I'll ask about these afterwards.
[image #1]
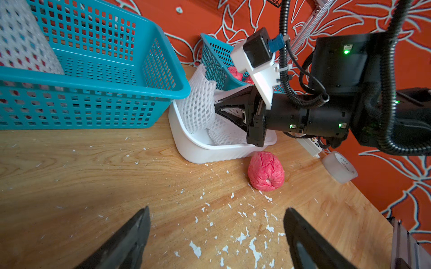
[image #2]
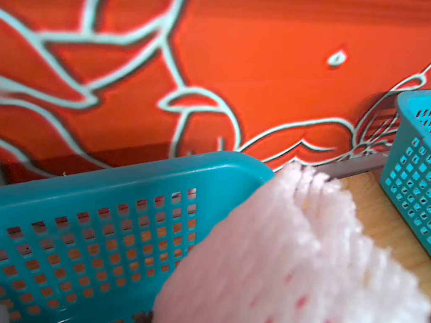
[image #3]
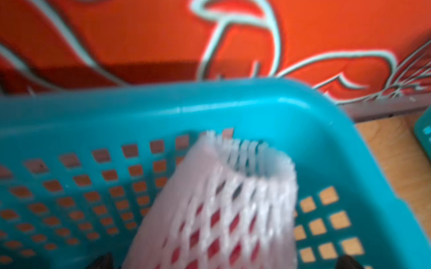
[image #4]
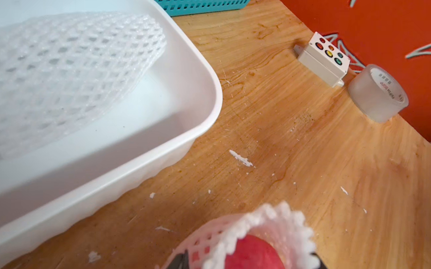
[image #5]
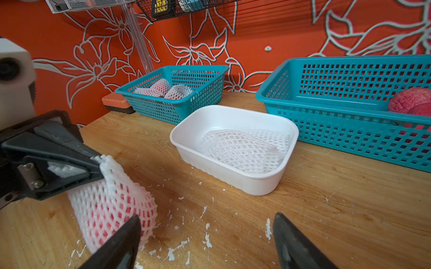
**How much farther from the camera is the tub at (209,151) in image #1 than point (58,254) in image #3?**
11.1 cm

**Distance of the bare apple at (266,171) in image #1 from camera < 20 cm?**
no

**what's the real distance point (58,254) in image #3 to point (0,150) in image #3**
roughly 9.1 cm

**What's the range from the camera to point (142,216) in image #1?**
roughly 8.7 cm

